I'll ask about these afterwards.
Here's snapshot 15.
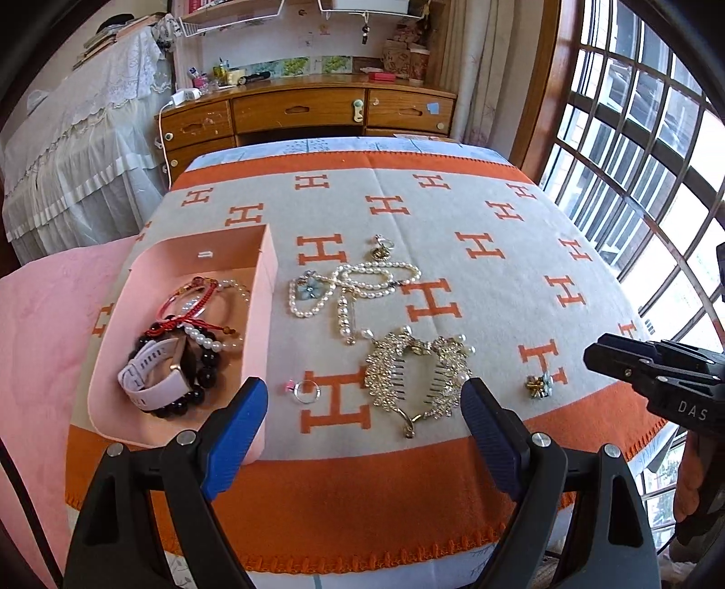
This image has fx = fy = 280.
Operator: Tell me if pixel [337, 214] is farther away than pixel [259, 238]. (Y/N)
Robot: Y
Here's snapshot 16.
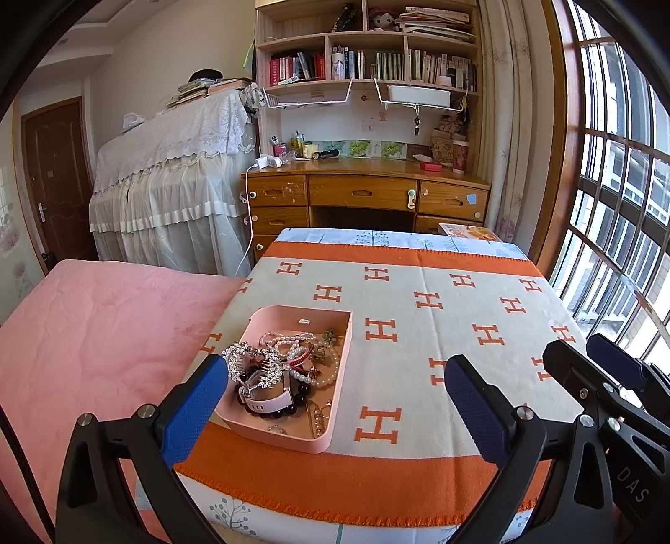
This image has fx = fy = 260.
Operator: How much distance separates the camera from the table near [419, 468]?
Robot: About 201 mm.
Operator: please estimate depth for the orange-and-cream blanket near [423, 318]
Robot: 384 mm from the camera.
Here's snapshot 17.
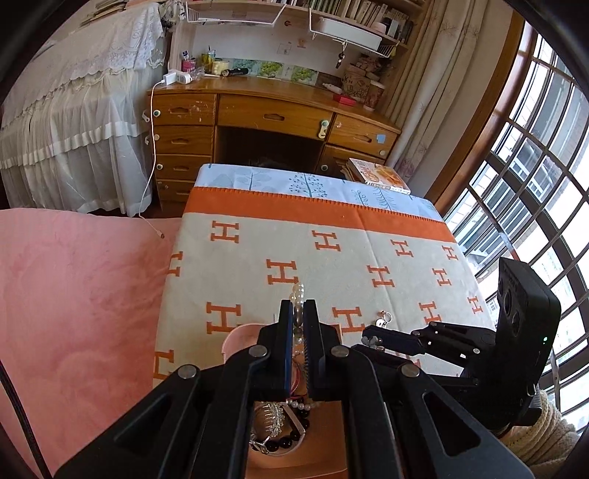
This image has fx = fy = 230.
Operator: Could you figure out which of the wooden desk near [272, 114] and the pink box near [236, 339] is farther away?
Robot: The farther one is the wooden desk.
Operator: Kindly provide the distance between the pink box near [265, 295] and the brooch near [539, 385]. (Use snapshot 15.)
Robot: roughly 223 mm
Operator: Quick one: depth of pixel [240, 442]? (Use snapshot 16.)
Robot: About 230 mm.
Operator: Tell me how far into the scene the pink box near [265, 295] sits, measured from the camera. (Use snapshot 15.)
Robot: Looks like 202 mm.
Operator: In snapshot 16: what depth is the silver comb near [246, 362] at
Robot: 283 mm, roughly.
